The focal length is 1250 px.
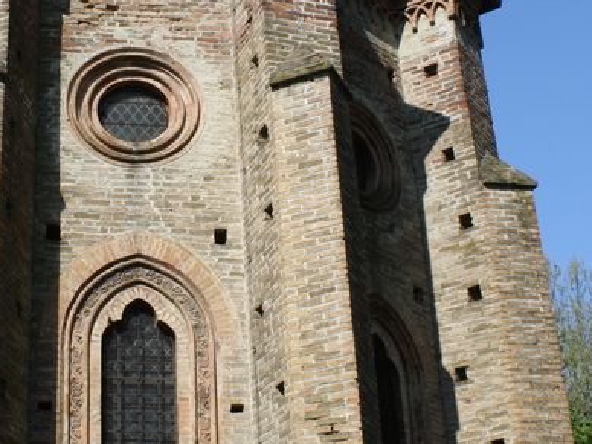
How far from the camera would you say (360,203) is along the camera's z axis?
672 inches

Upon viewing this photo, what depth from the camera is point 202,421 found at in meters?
14.9

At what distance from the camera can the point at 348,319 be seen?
13964 mm

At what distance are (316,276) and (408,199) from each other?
4.12m

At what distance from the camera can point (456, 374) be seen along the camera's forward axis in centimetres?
1707

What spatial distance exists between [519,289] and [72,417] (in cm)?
625

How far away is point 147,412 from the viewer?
15.0m

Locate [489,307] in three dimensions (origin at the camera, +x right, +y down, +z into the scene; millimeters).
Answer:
(2532, 1117, 17162)

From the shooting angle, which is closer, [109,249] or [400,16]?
[109,249]

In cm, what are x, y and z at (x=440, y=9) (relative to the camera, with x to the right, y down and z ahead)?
(218, -324, 1925)

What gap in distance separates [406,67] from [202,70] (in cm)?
377

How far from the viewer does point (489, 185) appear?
17822 millimetres

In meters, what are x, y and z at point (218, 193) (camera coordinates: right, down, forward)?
(-0.99, -0.37, 16.14)

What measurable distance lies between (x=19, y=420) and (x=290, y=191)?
4.10 metres

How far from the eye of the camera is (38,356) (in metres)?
14.7

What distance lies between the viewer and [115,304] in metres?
15.4

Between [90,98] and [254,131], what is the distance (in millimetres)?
2303

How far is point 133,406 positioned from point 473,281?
5131mm

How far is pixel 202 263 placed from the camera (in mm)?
15665

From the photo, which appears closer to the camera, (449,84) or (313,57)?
(313,57)

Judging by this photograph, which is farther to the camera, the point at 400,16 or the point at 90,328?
the point at 400,16
